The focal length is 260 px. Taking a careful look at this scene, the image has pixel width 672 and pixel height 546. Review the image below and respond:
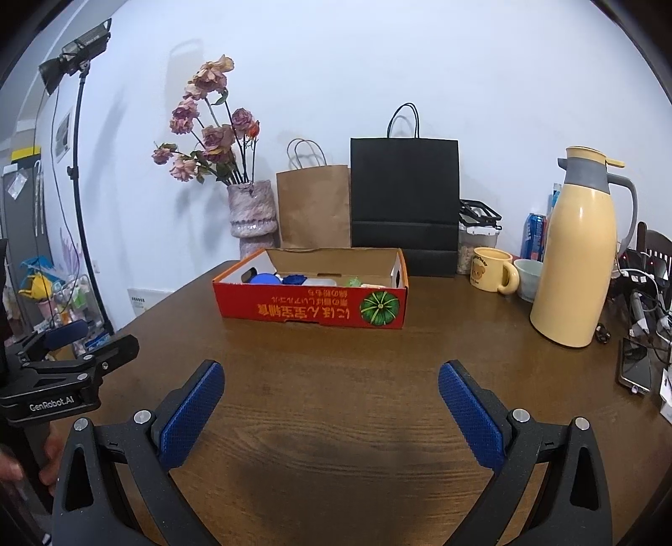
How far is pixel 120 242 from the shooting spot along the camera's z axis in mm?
946

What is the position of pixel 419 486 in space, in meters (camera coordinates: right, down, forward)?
(0.072, 0.166, 0.155)

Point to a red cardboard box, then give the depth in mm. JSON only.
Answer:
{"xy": [311, 304], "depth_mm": 392}

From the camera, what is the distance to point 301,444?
20.7 centimetres

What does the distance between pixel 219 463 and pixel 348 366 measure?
19.4 cm

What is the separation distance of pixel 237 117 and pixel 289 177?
222 millimetres

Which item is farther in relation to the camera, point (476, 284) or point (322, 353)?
point (476, 284)

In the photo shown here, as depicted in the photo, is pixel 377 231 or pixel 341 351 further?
pixel 377 231

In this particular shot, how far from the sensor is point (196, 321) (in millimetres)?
434

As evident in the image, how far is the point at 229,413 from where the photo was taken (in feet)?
0.789

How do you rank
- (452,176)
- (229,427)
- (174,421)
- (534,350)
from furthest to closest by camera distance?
(452,176) > (534,350) > (229,427) > (174,421)

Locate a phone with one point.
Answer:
[633,370]

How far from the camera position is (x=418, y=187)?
1.712ft

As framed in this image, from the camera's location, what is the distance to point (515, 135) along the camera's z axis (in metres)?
0.482

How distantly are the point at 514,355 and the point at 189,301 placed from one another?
24.65 inches

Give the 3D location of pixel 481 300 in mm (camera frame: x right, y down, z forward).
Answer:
(295, 31, 450)

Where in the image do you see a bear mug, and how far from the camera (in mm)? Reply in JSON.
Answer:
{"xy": [491, 269], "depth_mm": 467}

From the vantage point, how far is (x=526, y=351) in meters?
0.291

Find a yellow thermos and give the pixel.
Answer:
(578, 251)

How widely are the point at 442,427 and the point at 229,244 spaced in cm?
79.7

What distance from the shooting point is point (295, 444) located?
207mm
